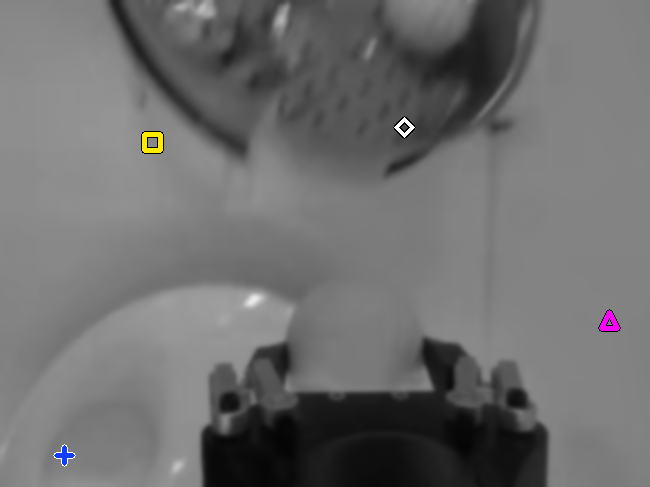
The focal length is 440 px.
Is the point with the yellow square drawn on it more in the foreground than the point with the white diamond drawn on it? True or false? False.
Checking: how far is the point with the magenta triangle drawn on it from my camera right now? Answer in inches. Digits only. 23.9
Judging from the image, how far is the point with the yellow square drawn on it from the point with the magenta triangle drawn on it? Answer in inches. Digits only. 25.1
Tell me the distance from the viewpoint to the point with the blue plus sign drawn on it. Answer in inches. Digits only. 14.4
